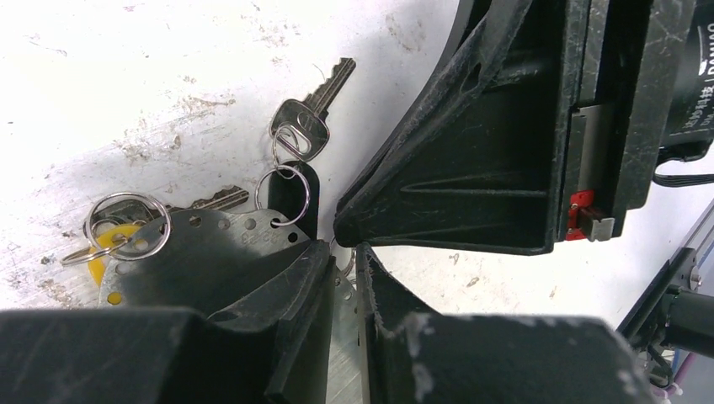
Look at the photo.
If the yellow-tagged key near x=125, y=231 were pushed directly away from the silver key near x=298, y=121, would it move to the right or left in the image? Left.
Which side of the silver key near x=298, y=121, left or right in the camera view, faces away from the yellow-tagged key near x=125, y=231? Right.
If y coordinates were measured upward from the bottom edge of the photo, which of the yellow-tagged key near x=125, y=231 or the silver key near x=298, y=121 would have the smaller y? The yellow-tagged key.
